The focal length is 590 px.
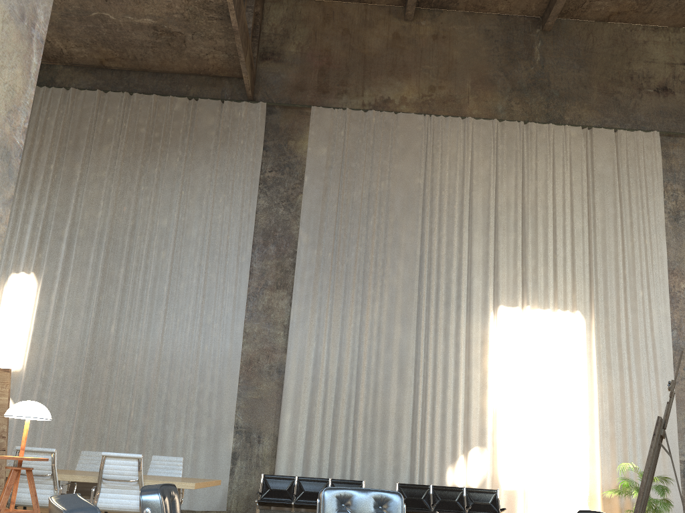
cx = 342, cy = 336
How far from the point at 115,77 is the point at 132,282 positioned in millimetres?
4879

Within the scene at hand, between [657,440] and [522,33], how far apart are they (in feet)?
39.9

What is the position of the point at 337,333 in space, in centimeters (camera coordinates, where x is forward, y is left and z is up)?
(1177, 10, 4)

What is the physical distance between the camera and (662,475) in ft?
37.1

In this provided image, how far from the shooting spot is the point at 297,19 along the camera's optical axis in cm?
1350

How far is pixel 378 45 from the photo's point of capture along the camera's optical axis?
13.4 m

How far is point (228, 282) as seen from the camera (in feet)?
39.1

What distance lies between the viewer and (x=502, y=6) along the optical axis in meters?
13.5

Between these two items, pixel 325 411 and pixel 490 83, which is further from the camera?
pixel 490 83

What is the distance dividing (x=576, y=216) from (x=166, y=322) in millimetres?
8775

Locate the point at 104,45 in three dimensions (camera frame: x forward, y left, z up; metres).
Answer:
(12.37, 5.02, 6.11)

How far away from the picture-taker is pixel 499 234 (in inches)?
483

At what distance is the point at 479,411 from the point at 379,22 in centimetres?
914

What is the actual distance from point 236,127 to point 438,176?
14.7 ft

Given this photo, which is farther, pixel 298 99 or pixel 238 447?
pixel 298 99

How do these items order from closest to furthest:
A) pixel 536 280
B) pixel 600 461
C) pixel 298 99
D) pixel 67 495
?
pixel 67 495 < pixel 600 461 < pixel 536 280 < pixel 298 99

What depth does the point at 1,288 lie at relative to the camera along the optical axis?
463 inches

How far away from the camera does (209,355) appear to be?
11552 millimetres

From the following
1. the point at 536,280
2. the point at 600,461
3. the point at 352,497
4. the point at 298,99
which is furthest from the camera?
the point at 298,99

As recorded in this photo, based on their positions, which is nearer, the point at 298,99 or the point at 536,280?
the point at 536,280

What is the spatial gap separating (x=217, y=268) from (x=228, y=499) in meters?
4.58

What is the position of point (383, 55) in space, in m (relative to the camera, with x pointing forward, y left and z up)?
(13.35, -0.93, 6.37)

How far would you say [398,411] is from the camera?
11.4 metres
